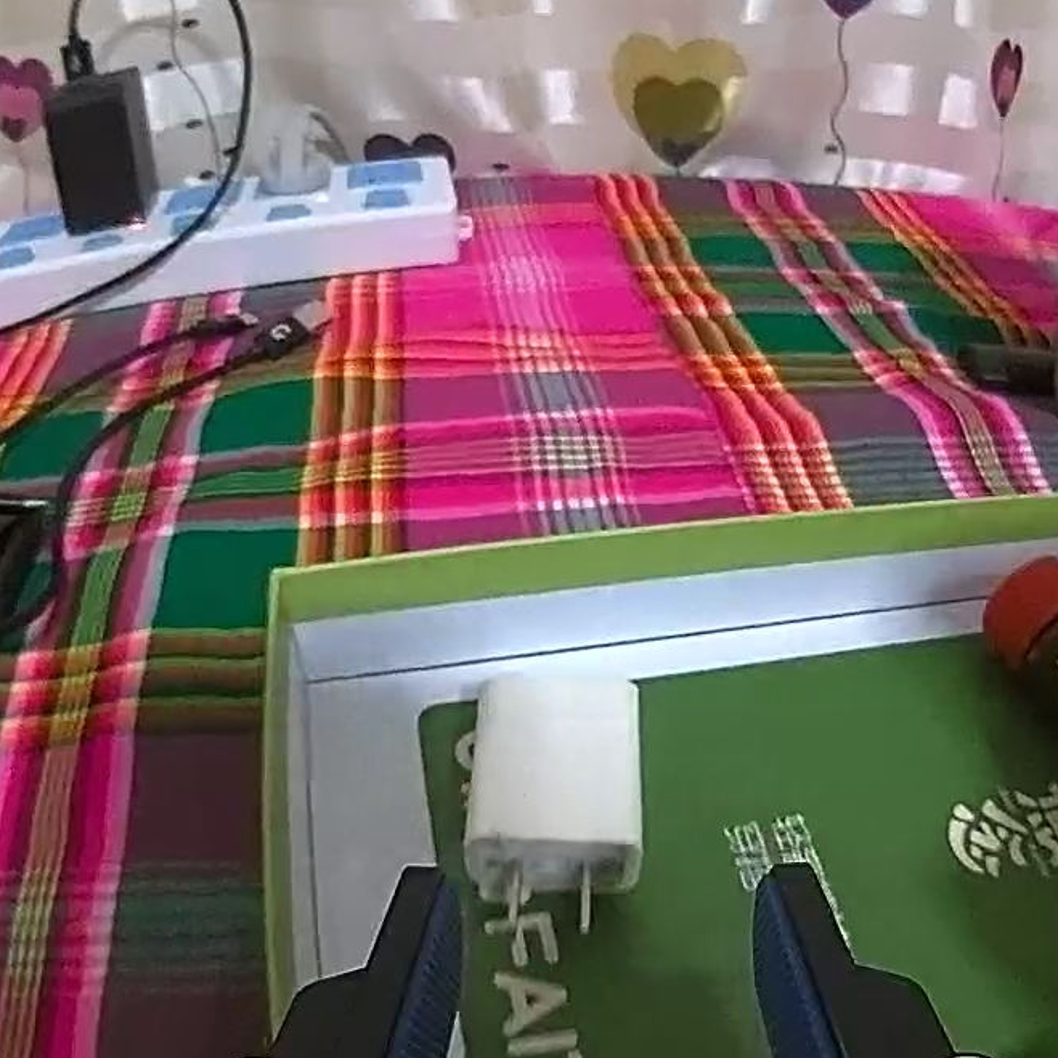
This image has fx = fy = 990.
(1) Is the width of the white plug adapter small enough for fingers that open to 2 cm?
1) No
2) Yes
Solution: 1
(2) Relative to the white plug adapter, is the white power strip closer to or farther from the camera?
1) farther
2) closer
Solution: 1
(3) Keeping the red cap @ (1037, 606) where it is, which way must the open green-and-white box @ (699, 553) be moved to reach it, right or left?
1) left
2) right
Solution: 2
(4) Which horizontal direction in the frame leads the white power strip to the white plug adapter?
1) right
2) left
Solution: 1
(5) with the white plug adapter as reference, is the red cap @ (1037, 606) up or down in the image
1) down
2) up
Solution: 2
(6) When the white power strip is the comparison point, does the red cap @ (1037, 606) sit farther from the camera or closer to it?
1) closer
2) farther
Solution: 1
